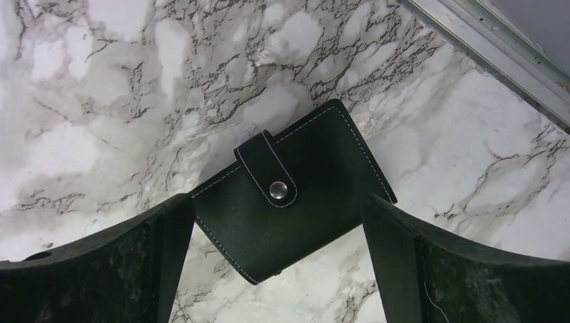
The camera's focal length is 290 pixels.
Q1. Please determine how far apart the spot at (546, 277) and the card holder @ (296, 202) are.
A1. In the real scene, the spot at (546, 277) and the card holder @ (296, 202) are separated by 12.4 cm, point to point.

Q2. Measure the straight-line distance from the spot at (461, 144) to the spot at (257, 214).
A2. The real-world distance between the spot at (461, 144) and the spot at (257, 214) is approximately 13.3 cm.

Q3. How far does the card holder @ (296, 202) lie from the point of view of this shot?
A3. The card holder @ (296, 202) lies at roughly 16.3 cm from the camera.

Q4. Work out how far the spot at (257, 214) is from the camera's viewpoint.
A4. The spot at (257, 214) appears at a camera distance of 16.5 cm.

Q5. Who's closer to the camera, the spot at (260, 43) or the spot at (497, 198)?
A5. Of the spot at (260, 43) and the spot at (497, 198), the camera is closer to the spot at (260, 43).

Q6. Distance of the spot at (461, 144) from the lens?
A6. The camera is separated from the spot at (461, 144) by 18.1 cm.

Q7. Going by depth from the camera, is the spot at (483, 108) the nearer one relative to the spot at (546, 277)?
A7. no

